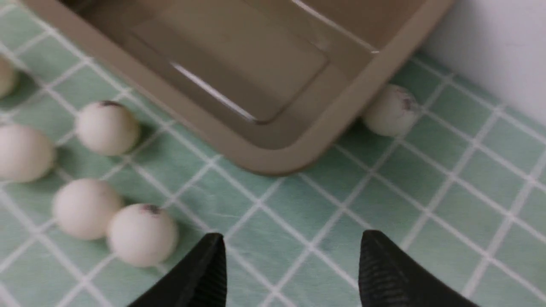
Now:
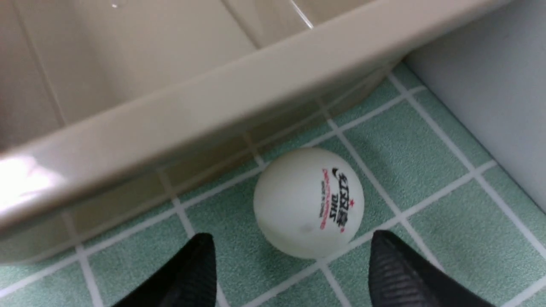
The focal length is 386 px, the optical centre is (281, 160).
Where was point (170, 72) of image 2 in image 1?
[258, 75]
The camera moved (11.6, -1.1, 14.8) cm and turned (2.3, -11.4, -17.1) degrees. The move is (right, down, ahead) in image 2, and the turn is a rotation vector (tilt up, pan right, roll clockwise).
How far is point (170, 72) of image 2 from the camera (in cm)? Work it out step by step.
In image 1: (258, 75)
Lens distortion: small
Without the rotation = (258, 75) rotated by (-2.3, 11.4, 17.1) degrees = (358, 98)
Disparity in x = 358 - 170 = 188 px
Pixels from centre = 358 - 281 = 77 px
Depth = (focal length * move right - pixels from centre * move ahead) / disparity = (386 * 11.6 - 77 * 14.8) / 188 = (4477.6 - 1139.6) / 188 = 3338 / 188 = 17.8 cm
